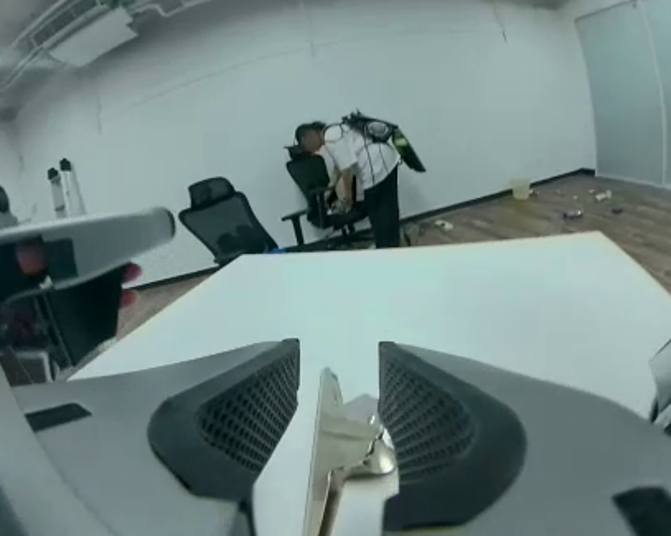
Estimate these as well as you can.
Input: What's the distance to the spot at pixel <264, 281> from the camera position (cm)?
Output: ~57.0 centimetres
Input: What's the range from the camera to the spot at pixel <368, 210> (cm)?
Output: ~195.3 centimetres
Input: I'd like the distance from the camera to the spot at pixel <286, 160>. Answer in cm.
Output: ~226.0 centimetres
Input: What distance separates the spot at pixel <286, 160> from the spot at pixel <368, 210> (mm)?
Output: ~1009 millimetres
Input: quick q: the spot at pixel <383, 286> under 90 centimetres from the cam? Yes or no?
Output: yes
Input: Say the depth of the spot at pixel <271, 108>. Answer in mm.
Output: ~2019 millimetres
